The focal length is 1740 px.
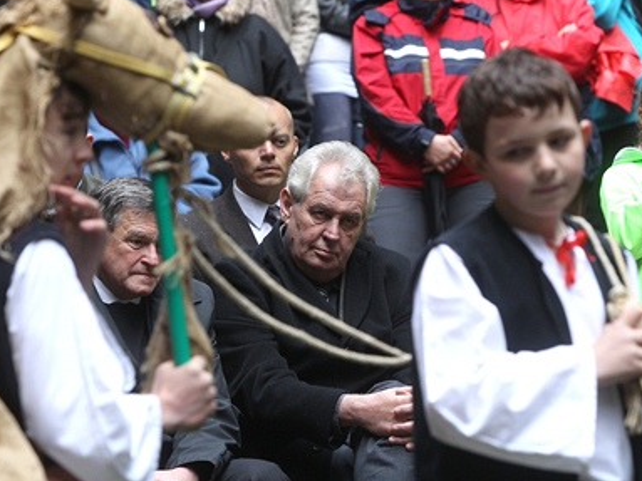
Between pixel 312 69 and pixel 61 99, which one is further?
pixel 312 69

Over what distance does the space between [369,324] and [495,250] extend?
208 centimetres

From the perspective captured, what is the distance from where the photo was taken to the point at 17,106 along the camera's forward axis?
340cm

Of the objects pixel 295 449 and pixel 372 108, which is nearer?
pixel 295 449

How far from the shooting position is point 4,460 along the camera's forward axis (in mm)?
3289

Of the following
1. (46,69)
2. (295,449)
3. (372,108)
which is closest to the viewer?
(46,69)

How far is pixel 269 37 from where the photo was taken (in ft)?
25.6

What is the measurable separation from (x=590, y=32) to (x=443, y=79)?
0.74m

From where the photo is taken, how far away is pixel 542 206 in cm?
376

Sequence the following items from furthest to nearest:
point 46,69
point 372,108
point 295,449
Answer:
1. point 372,108
2. point 295,449
3. point 46,69

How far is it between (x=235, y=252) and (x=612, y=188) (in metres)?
2.55

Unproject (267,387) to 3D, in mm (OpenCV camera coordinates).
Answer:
(-174, 479, 5632)

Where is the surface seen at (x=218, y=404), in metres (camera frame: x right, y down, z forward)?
(-0.32, 0.52, 5.45)

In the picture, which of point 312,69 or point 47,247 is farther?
point 312,69

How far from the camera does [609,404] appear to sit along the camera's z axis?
382cm

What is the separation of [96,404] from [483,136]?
1054mm

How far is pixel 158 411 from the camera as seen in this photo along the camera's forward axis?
353cm

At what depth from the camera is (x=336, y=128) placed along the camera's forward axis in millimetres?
8329

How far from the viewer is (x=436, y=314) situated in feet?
12.1

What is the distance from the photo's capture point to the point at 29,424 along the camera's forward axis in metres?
3.42

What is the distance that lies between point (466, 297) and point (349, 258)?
7.60 ft

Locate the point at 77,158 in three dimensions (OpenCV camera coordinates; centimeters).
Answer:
(-50, -17, 356)

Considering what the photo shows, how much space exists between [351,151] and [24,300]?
2.78 m
